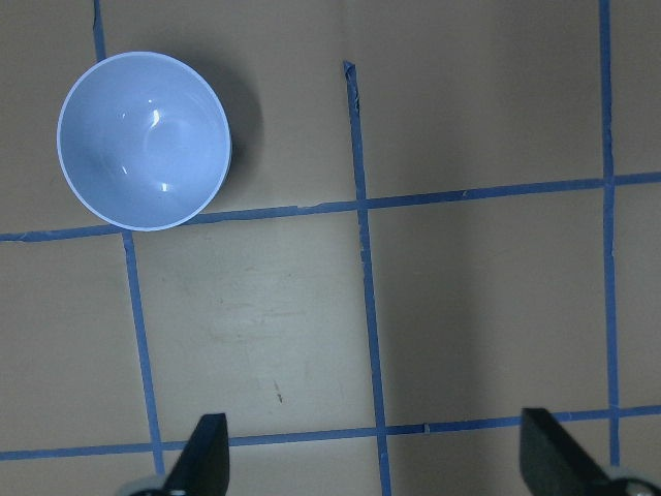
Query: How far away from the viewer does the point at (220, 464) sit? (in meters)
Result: Its depth is about 0.136m.
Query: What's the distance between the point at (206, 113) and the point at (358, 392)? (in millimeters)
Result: Roughly 311mm.
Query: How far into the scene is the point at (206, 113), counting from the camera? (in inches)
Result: 17.3in from the camera.
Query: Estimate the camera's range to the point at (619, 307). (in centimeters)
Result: It's roughly 46.8cm from the lens.
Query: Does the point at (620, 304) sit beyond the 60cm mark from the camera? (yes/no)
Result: no
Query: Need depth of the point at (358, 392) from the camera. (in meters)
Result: That's 0.488m.
